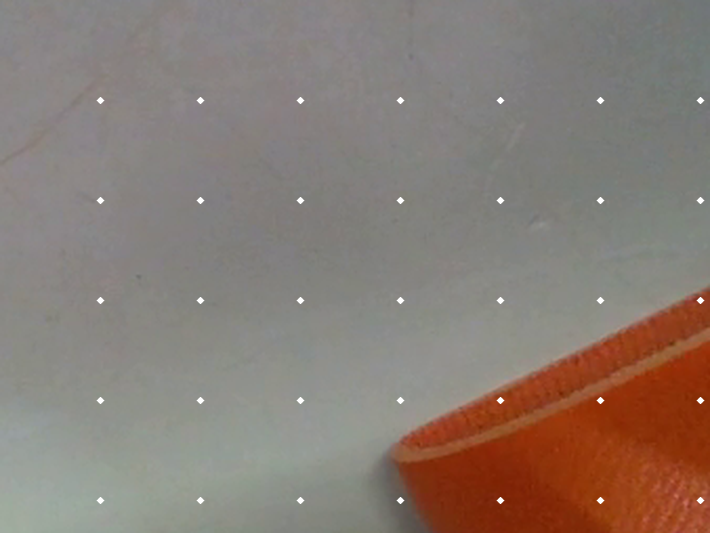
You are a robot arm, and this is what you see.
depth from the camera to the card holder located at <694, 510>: 91 millimetres.
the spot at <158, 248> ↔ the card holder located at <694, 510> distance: 65 millimetres.
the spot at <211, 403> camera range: 96 millimetres.
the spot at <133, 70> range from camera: 93 millimetres.
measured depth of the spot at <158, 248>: 94 millimetres.
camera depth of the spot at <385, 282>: 98 millimetres.
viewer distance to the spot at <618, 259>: 102 millimetres.
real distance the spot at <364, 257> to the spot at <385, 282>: 4 millimetres.
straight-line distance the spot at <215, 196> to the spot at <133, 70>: 17 millimetres.
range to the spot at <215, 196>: 95 millimetres.
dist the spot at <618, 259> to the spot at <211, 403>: 51 millimetres.
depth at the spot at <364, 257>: 98 millimetres.
